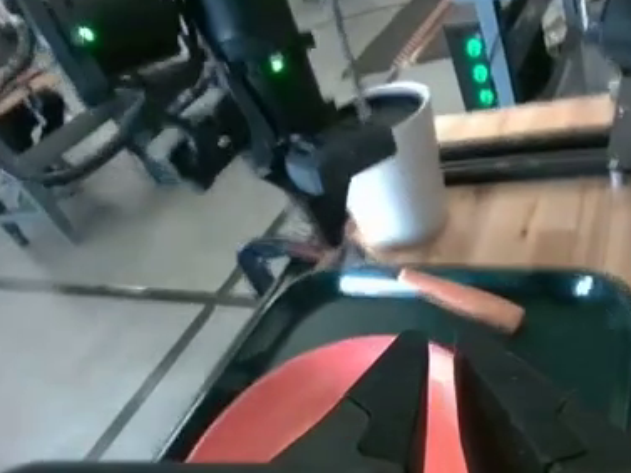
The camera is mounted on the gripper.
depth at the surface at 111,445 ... 2.0 m
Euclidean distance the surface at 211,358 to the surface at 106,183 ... 2.7 m
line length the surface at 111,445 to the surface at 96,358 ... 0.6 m
